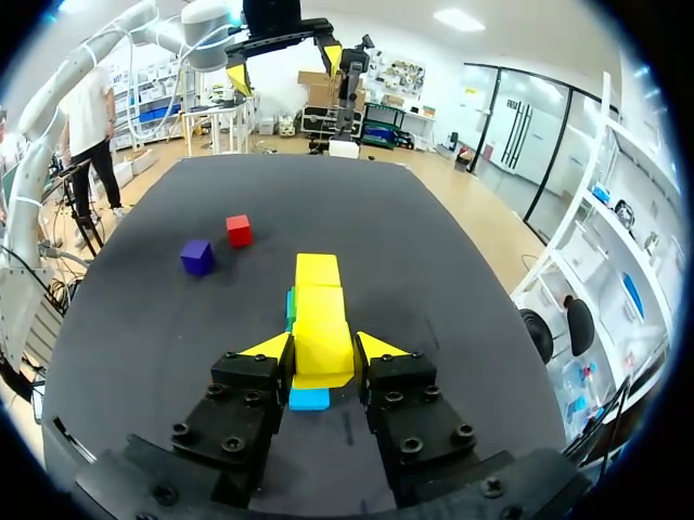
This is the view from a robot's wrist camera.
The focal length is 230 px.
**Question:** If a robot misplaced the yellow cube at (x=317, y=270) onto the purple cube at (x=198, y=260)'s location, which direction in the image fixes it, left or right? Format: JSON
**Answer:** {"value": "right"}

**Question:** If the image is given a quarter turn counterclockwise, would the yellow cube at (x=317, y=270) end up above or below the purple cube at (x=198, y=260)? Format: JSON
**Answer:** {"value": "above"}

**Question:** In the OpenGL convention, where the camera looks down the negative z axis, which object has a z value nearer to zero, the yellow cube at (x=317, y=270) or the red cube at (x=236, y=224)? Format: JSON
**Answer:** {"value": "the yellow cube"}

